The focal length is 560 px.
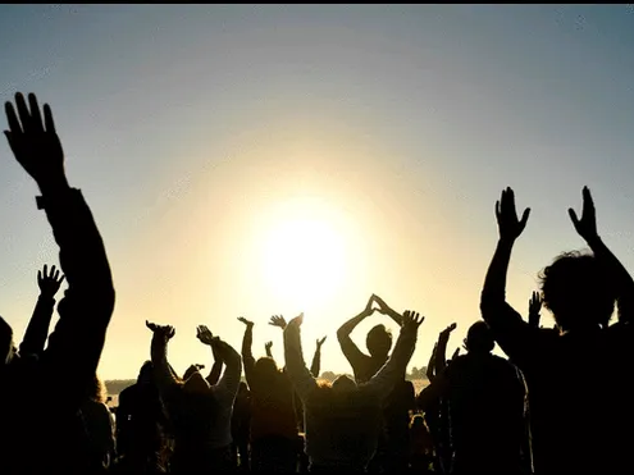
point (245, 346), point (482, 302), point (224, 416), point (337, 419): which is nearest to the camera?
point (482, 302)

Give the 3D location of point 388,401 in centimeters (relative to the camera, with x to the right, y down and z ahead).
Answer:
(96, 219, 748)

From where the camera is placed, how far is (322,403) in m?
5.32

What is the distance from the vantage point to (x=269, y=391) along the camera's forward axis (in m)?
6.59

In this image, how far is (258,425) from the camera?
6604mm

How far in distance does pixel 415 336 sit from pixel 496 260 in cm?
258

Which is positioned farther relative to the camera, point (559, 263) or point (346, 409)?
point (346, 409)

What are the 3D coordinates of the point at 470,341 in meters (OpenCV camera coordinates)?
(1.76, 1.19, 6.47)

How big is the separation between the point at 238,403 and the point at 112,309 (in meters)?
7.62

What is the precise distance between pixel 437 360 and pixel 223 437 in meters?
4.17

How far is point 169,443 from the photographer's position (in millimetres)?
6890

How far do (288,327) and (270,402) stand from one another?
1276 mm

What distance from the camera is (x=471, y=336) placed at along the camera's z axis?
6515 mm

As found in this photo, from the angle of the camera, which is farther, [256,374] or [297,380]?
[256,374]

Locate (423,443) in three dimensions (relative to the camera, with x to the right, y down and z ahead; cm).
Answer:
(171, 332, 903)

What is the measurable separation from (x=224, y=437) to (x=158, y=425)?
1.19 meters

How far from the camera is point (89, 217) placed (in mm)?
2331

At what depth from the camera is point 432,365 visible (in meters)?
9.82

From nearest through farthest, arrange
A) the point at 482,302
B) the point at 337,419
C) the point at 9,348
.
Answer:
the point at 9,348
the point at 482,302
the point at 337,419

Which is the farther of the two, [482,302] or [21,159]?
[482,302]

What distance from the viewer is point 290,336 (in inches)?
229

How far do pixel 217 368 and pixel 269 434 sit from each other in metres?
1.88

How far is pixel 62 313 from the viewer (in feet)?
7.59
